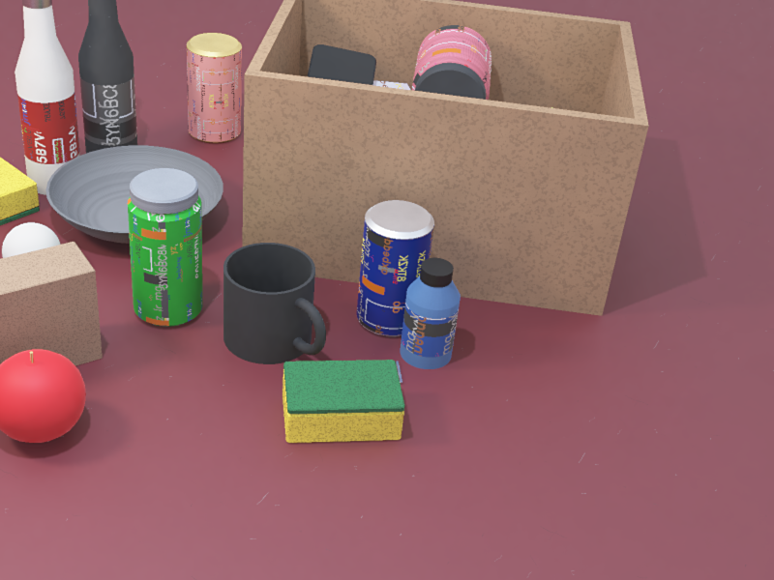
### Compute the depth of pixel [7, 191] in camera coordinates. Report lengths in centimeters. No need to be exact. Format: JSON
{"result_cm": 118}

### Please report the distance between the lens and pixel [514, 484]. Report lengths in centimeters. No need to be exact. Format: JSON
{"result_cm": 94}

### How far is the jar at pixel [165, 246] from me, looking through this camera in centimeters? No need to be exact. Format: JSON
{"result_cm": 102}

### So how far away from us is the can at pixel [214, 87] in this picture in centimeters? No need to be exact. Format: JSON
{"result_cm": 134}

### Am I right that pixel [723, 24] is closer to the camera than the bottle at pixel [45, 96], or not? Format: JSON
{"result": false}

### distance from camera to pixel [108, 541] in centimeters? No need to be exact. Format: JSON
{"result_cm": 85}

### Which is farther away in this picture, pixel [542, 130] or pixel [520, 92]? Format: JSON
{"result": "pixel [520, 92]"}

